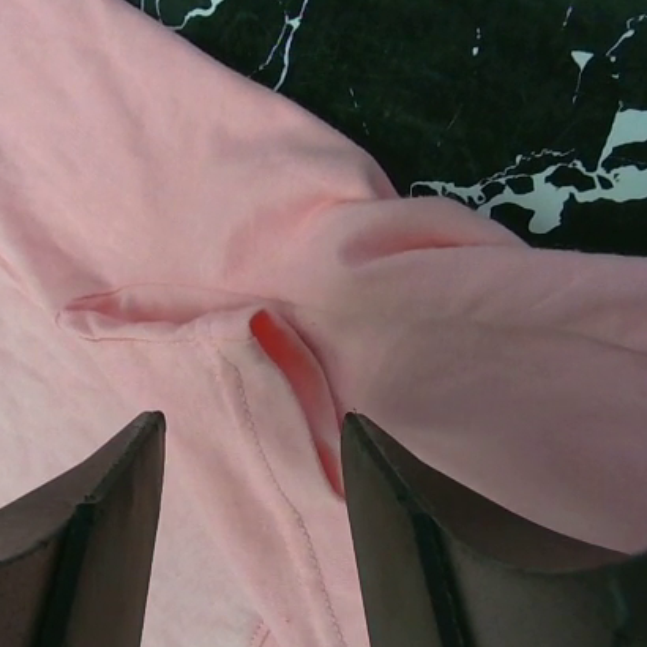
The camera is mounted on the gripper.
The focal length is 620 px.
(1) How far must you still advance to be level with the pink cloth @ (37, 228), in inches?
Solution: 3.6 in.
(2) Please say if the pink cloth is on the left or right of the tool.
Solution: Left.
